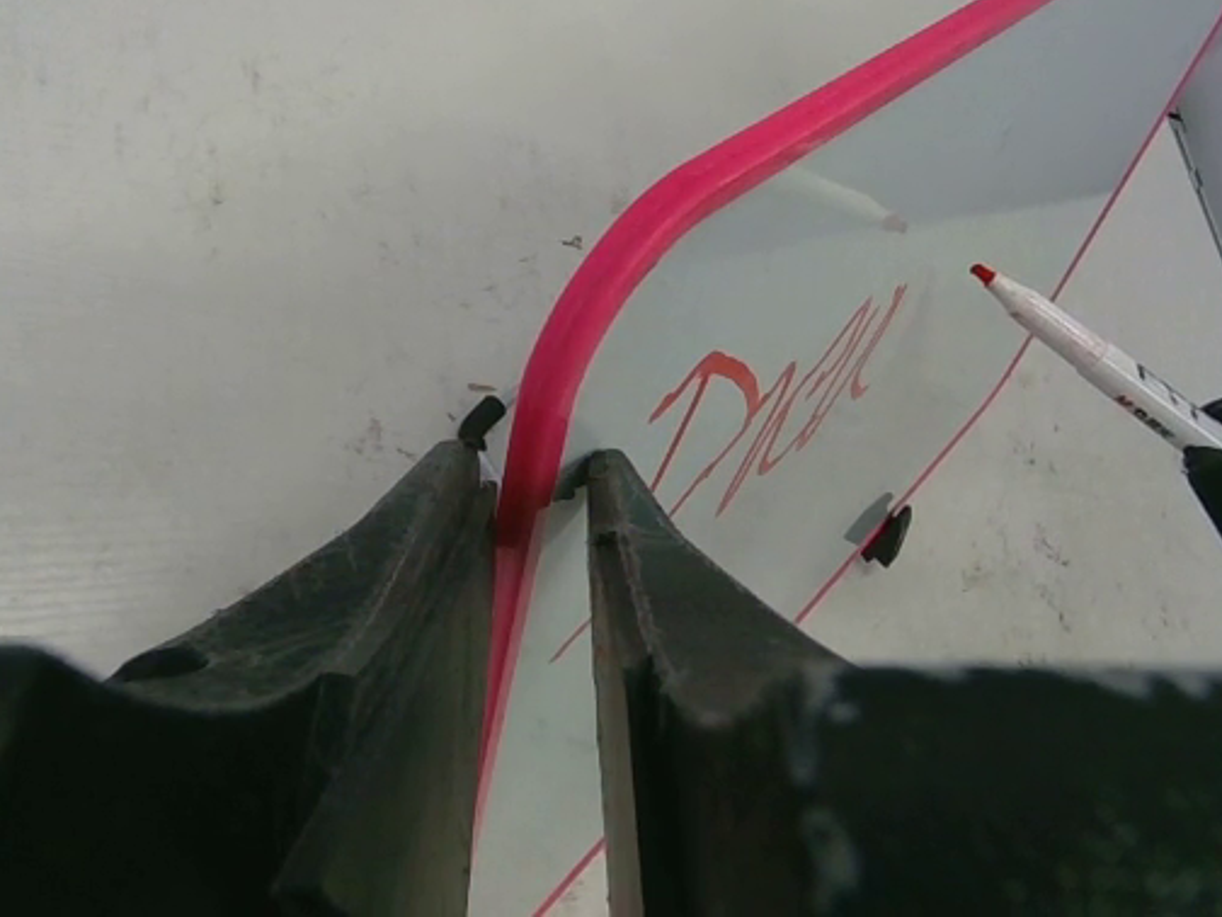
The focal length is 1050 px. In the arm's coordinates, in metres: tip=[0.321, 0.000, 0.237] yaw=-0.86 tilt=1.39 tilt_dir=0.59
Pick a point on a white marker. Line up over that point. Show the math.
White marker: pixel (1121, 377)
Going straight down, the gripper lands at: (532, 467)
Error right in the image ≈ 0.152 m
Error up in the image ≈ 0.050 m
Image right, in the arm's axes = (cos(yaw), sin(yaw)) = (cos(-0.86), sin(-0.86)) = (0.652, -0.758)
Image up, in the arm's axes = (-sin(yaw), cos(yaw)) = (0.758, 0.652)
Move = error right × image right + error up × image up = 0.152 × (0.652, -0.758) + 0.050 × (0.758, 0.652) = (0.137, -0.083) m
Goal = tip + move = (0.321, 0.000) + (0.137, -0.083) = (0.458, -0.083) m
Distance to move = √(0.137² + (-0.083)²) = 0.160 m
Lined up before the move (within 0.02 m)? 0.160 ≥ 0.02, so no
